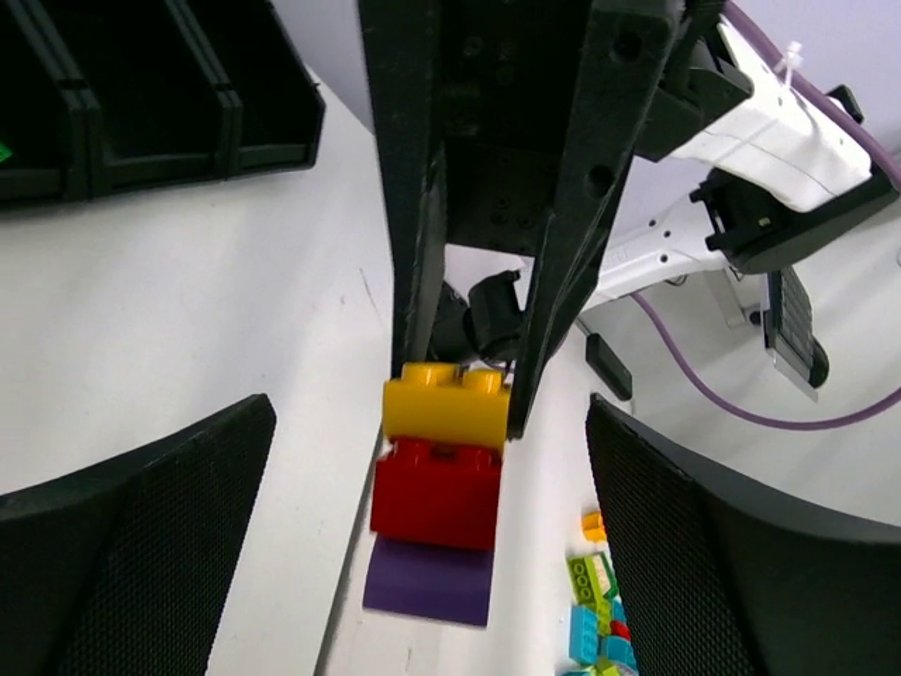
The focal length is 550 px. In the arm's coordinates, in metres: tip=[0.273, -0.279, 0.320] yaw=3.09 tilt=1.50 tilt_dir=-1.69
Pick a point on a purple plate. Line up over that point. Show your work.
Purple plate: pixel (430, 579)
Where the gripper would land: (426, 406)
Offset right in the image ≈ 0.010 m
Offset up in the image ≈ -0.042 m
Image right, in the arm's axes = (cos(yaw), sin(yaw)) = (cos(3.09), sin(3.09)) = (-0.999, 0.052)
Image up, in the arm's axes = (-sin(yaw), cos(yaw)) = (-0.052, -0.999)
Move = offset right × image right + offset up × image up = 0.010 × (-0.999, 0.052) + (-0.042) × (-0.052, -0.999) = (-0.008, 0.042) m
New position = tip + move = (0.273, -0.279) + (-0.008, 0.042) = (0.265, -0.237) m
Length of the move = √((-0.008)² + 0.042²) = 0.043 m
Already lined up (within 0.02 m)? 0.043 ≥ 0.02, so no
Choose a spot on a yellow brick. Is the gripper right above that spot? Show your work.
Yellow brick: pixel (448, 400)
Where the gripper would land: (426, 406)
Offset right in the image ≈ -0.003 m
Offset up in the image ≈ -0.003 m
Image right, in the arm's axes = (cos(yaw), sin(yaw)) = (cos(3.09), sin(3.09)) = (-0.999, 0.052)
Image up, in the arm's axes = (-sin(yaw), cos(yaw)) = (-0.052, -0.999)
Move = offset right × image right + offset up × image up = -0.003 × (-0.999, 0.052) + (-0.003) × (-0.052, -0.999) = (0.003, 0.003) m
New position = tip + move = (0.273, -0.279) + (0.003, 0.003) = (0.276, -0.276) m
Length of the move = √(0.003² + 0.003²) = 0.004 m
Lined up (within 0.02 m)? 0.004 < 0.02, so yes
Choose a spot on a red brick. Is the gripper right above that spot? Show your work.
Red brick: pixel (437, 493)
Where the gripper would land: (426, 406)
Offset right in the image ≈ 0.002 m
Offset up in the image ≈ -0.024 m
Image right, in the arm's axes = (cos(yaw), sin(yaw)) = (cos(3.09), sin(3.09)) = (-0.999, 0.052)
Image up, in the arm's axes = (-sin(yaw), cos(yaw)) = (-0.052, -0.999)
Move = offset right × image right + offset up × image up = 0.002 × (-0.999, 0.052) + (-0.024) × (-0.052, -0.999) = (-0.001, 0.024) m
New position = tip + move = (0.273, -0.279) + (-0.001, 0.024) = (0.272, -0.255) m
Length of the move = √((-0.001)² + 0.024²) = 0.024 m
Lined up (within 0.02 m)? 0.024 ≥ 0.02, so no
